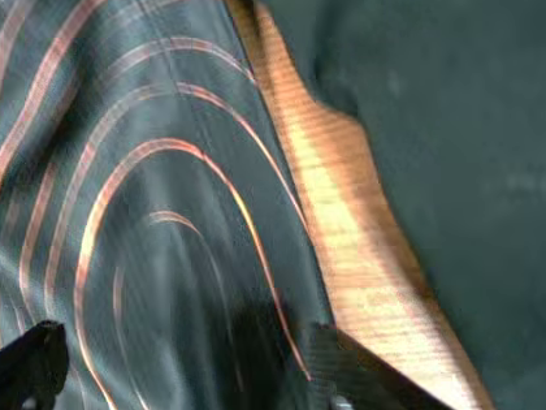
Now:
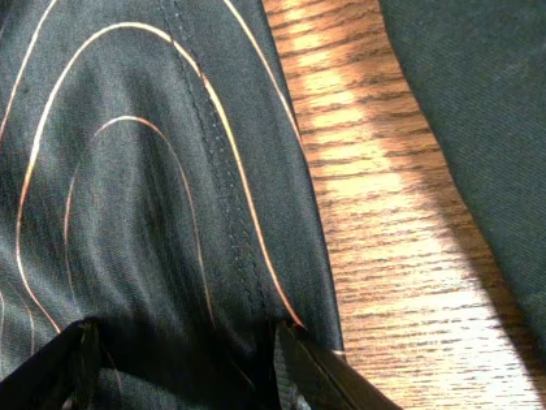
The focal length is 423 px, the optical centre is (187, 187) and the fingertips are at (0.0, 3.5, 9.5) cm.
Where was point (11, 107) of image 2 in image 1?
[73, 208]
